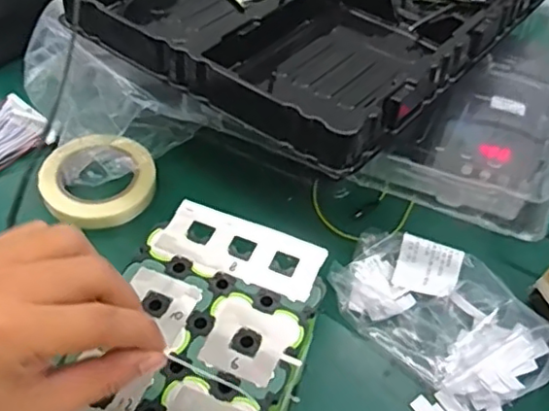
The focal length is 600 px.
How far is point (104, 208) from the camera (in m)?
0.638
